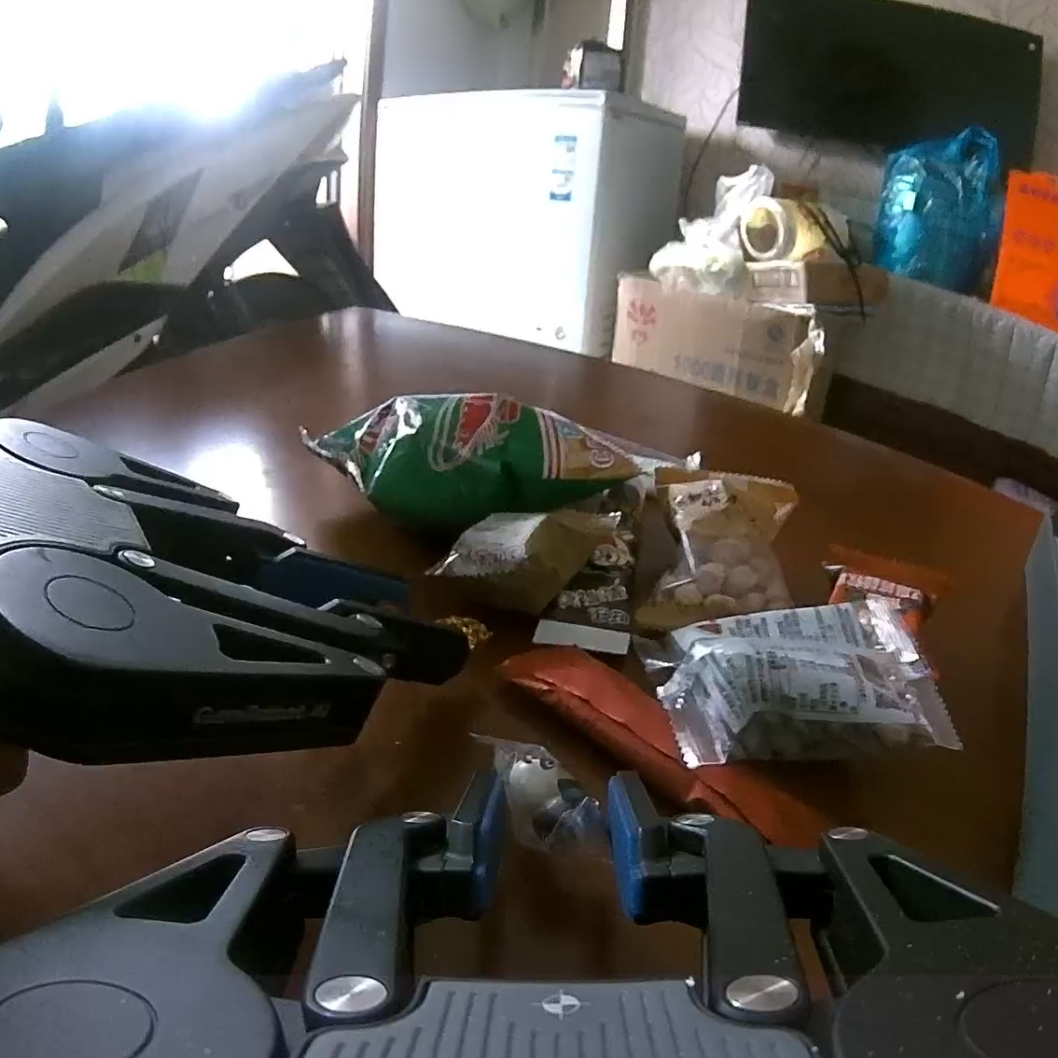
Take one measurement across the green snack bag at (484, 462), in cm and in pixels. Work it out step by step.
Actual size: about 13.3 cm
Edges: (336, 466), (630, 460)
Apparent size = sqrt((630 - 336)^2 + (466 - 460)^2) = 294 px
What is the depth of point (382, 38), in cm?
165.4
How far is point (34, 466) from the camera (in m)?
0.13
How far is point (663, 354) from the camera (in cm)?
154.8
